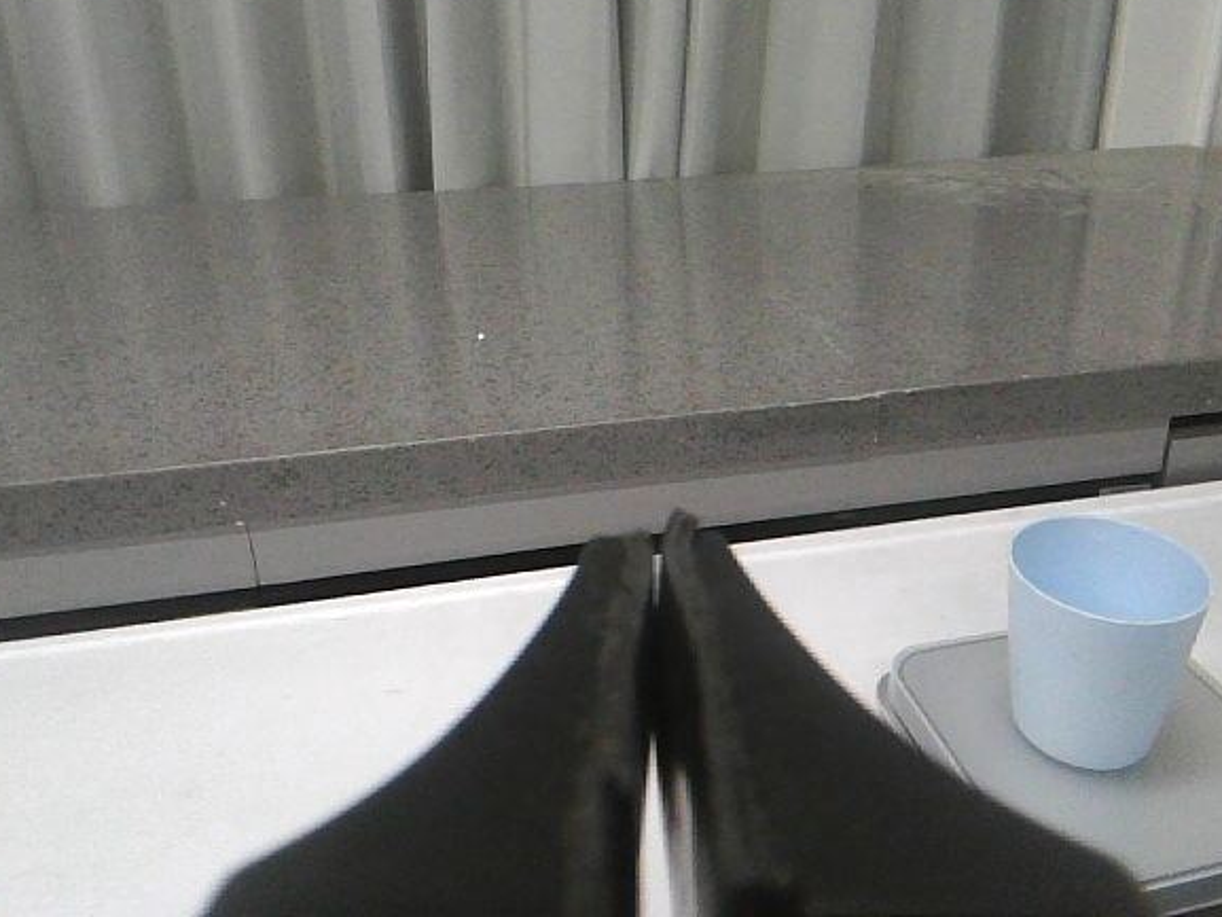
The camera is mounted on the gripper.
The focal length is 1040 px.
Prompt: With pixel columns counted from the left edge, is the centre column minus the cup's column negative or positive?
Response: negative

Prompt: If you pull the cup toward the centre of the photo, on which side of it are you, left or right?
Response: left

